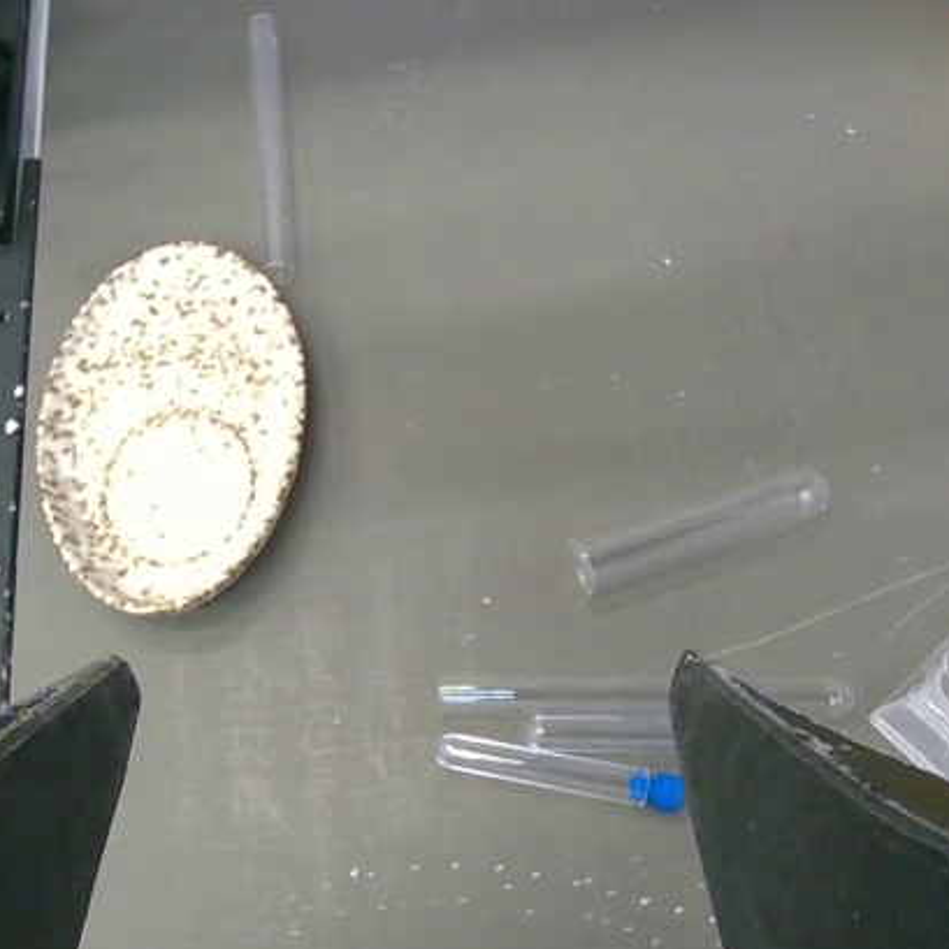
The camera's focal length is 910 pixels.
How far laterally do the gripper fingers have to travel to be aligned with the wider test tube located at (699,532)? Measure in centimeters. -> 11.1 centimeters to the right, approximately.
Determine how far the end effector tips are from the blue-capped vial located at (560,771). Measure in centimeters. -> Something like 19.7 centimeters.
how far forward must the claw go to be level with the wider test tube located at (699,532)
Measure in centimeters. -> The wider test tube located at (699,532) is 15.5 centimeters ahead.
